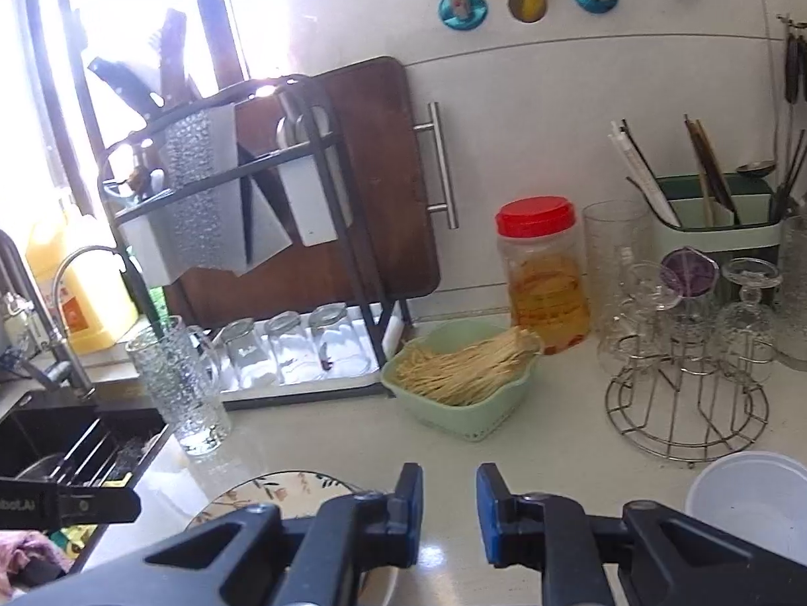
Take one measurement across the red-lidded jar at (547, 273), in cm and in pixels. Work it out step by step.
Real size: about 8.7 cm
Edges: (507, 281), (581, 268)
Size in pixels = sqrt((581 - 507)^2 + (281 - 268)^2) = 75 px
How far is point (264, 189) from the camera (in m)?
0.47
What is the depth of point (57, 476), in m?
0.59
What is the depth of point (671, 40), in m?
0.45
